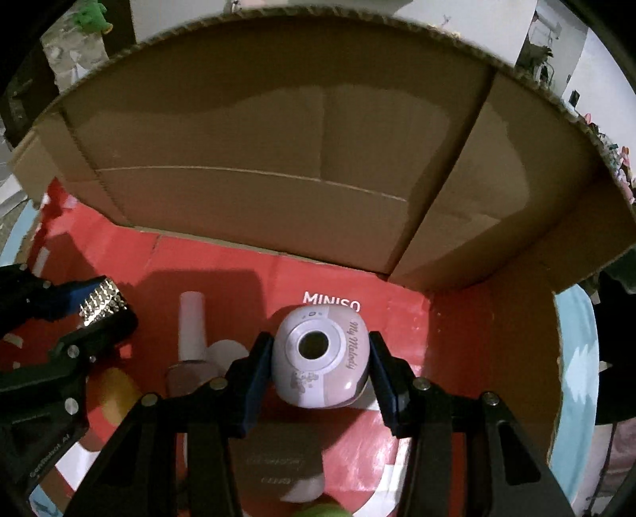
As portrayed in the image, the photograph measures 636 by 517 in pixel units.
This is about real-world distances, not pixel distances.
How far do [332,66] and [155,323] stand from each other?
0.167 m

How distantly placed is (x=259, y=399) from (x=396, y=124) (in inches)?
4.39

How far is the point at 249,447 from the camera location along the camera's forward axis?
0.308ft

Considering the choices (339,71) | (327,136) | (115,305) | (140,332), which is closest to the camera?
(339,71)

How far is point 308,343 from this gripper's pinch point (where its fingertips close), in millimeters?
29

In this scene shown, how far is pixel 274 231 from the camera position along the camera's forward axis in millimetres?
137

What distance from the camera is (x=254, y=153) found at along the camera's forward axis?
8.9 centimetres

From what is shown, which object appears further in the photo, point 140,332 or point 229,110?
point 140,332

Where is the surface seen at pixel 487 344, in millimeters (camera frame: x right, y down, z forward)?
(101, 41, 116)

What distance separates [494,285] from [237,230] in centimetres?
16.5

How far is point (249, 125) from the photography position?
7.7 cm

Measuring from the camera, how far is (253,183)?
105mm

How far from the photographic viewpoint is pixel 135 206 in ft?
0.447

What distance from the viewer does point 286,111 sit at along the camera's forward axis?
0.229 feet

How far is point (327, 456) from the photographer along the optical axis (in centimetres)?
11.0

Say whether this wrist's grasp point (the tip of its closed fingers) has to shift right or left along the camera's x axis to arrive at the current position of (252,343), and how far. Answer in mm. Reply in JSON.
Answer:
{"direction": "left", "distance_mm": 40}

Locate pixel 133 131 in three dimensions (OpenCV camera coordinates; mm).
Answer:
(-92, -72, 78)

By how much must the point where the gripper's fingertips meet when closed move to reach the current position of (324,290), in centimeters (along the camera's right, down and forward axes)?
(0.2, -2.7, 2.1)

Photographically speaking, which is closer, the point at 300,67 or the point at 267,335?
the point at 300,67

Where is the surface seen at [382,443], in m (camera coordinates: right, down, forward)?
(0.037, 0.098, 0.114)

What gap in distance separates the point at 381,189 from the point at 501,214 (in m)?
0.055

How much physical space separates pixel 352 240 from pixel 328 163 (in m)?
0.050

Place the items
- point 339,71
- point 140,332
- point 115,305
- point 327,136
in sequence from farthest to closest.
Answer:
point 140,332
point 115,305
point 327,136
point 339,71

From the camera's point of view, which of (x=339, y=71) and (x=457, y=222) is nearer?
(x=339, y=71)

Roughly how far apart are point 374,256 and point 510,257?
8.1 centimetres

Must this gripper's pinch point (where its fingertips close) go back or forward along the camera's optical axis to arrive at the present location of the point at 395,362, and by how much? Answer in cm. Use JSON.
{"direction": "back", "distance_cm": 3.8}

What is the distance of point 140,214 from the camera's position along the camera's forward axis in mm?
146
